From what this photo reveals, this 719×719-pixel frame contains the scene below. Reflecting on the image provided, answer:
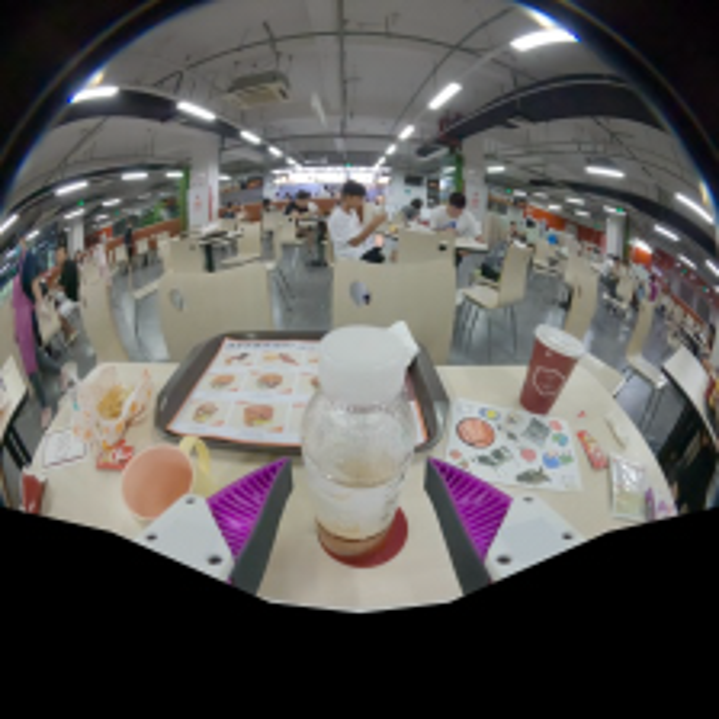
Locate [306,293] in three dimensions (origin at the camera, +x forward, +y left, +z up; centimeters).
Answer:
(324.8, 63.5, 77.2)

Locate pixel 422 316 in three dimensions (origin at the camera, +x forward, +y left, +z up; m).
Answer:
(0.743, -0.168, 0.115)

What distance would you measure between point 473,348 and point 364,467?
2503 millimetres

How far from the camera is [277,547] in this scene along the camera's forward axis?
0.708ft

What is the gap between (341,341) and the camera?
12.9 centimetres

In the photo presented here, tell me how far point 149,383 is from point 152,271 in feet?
20.64

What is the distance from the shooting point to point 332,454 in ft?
0.42

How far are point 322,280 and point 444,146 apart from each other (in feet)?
17.95

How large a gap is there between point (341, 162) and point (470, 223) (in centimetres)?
589.2

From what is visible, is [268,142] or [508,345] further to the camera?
[268,142]

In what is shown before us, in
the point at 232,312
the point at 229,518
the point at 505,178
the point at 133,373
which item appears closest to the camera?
the point at 229,518

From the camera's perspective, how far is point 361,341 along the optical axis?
13.0cm

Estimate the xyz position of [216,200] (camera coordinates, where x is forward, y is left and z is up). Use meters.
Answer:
(5.344, 3.476, 3.833)

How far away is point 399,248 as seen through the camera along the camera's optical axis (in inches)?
62.66

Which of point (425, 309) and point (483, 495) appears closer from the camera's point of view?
point (483, 495)

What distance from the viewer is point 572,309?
1069 millimetres

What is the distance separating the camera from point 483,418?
0.38 m

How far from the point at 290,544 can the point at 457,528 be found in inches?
8.00

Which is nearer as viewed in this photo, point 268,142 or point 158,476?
point 158,476

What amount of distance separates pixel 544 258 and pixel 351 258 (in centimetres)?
369.2

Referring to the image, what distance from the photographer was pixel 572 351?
0.32m

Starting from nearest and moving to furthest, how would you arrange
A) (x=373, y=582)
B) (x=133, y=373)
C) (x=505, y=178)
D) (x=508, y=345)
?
(x=373, y=582) → (x=133, y=373) → (x=508, y=345) → (x=505, y=178)

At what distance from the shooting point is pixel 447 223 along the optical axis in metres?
2.51
